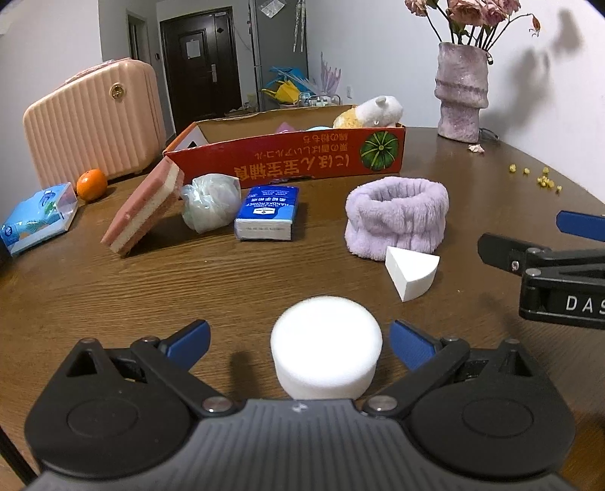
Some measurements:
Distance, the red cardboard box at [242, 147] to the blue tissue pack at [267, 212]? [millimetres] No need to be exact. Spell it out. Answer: One hundred twenty-five millimetres.
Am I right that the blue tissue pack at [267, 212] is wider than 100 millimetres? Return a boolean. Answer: False
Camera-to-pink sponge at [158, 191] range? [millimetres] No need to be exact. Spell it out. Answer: Two hundred thirty-five millimetres.
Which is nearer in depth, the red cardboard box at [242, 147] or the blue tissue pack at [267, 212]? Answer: The blue tissue pack.
